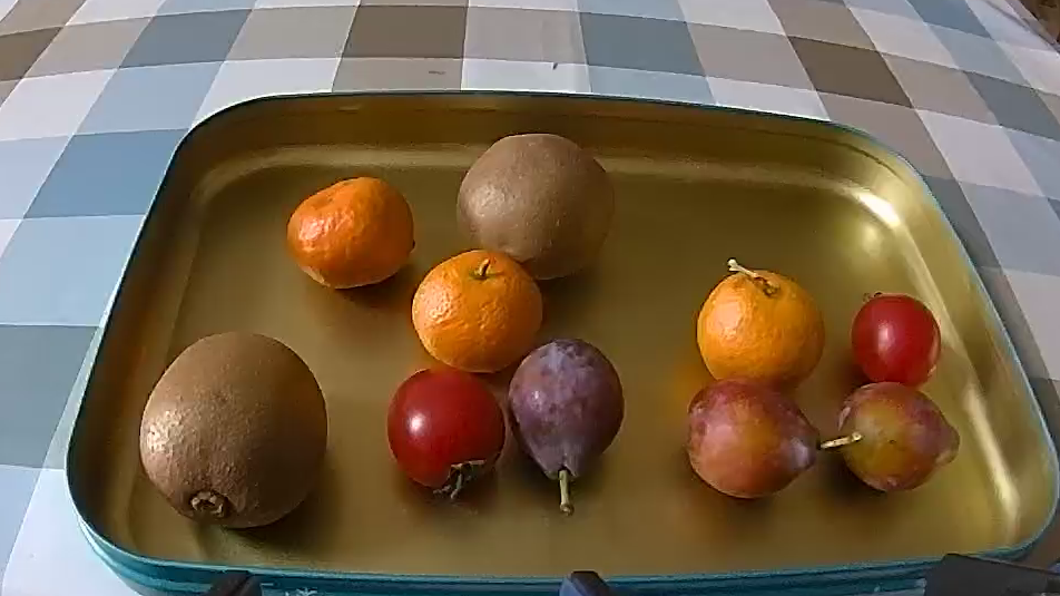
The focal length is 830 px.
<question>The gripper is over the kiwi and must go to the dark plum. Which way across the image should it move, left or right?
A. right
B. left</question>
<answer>A.</answer>
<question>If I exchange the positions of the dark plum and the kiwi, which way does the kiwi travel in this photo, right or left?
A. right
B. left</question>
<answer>A.</answer>
